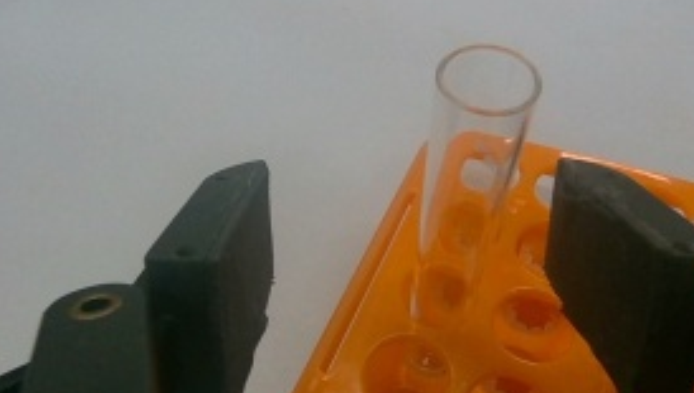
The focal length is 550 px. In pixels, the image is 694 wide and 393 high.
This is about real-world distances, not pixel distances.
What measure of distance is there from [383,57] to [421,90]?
0.032 meters

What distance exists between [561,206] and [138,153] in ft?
0.635

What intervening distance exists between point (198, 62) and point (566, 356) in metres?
0.229

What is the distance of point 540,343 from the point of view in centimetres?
12.1

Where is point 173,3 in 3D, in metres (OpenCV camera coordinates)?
(-0.099, -0.110, 0.321)

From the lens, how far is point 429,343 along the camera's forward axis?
121 mm

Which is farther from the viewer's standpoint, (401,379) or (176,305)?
(401,379)

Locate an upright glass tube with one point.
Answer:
(477, 176)

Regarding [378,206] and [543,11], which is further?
[543,11]

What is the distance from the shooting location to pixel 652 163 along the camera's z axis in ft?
0.721

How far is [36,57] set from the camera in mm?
291

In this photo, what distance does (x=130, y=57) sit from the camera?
11.32 inches

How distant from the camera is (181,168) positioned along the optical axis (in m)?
0.231

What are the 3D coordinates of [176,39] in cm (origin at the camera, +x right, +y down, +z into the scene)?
(-9.0, -8.3, 29.7)

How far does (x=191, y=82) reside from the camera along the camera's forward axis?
270 millimetres

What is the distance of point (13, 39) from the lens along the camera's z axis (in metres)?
0.302

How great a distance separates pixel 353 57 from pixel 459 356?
0.193 meters

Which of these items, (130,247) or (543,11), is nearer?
(130,247)
